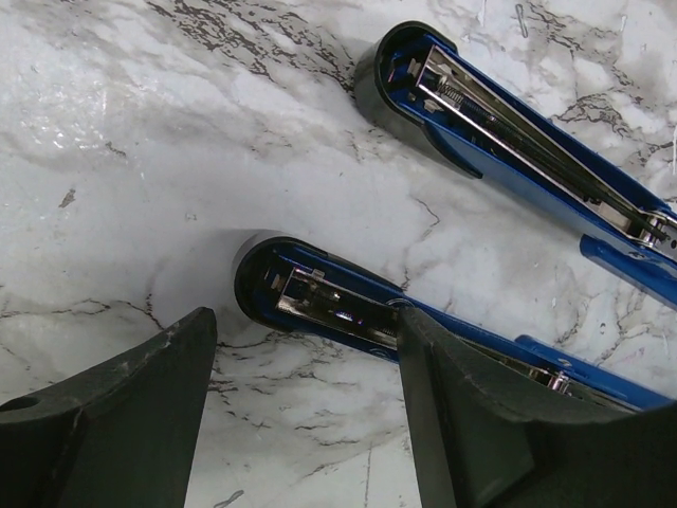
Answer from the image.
Can you tell how far point (151, 256) is from the camera? 14.3 centimeters.
Say the depth of point (256, 477). 17.3 centimeters.
What depth does the camera see point (335, 115) at? 15.7 centimeters.
